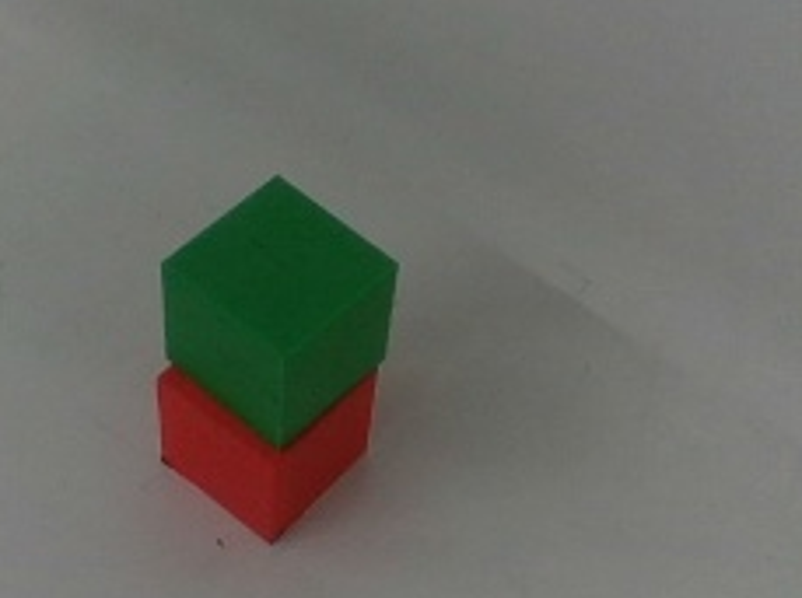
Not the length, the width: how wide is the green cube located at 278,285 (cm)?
7

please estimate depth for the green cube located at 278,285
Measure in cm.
45

